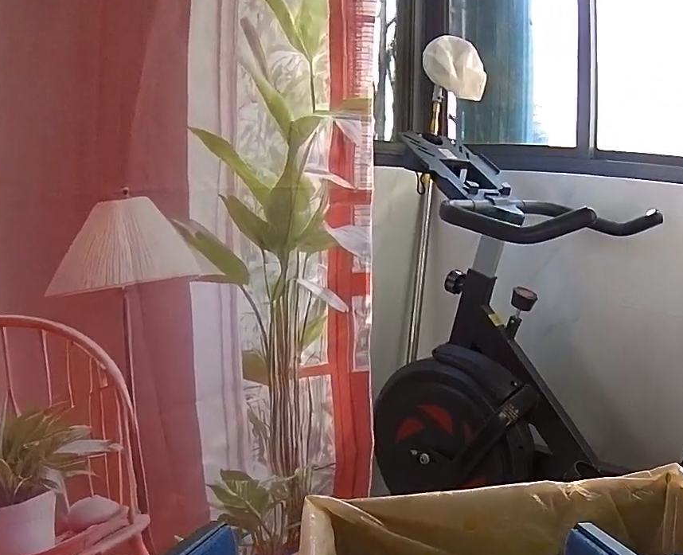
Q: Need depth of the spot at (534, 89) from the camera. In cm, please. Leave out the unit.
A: 156.4
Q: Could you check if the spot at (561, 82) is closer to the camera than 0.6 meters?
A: no
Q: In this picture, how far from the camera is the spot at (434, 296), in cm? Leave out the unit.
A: 163.6
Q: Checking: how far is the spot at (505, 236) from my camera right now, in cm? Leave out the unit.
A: 96.2
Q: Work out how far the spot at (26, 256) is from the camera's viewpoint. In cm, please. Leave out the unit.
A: 67.2
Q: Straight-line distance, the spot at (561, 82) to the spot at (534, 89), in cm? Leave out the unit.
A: 9.1
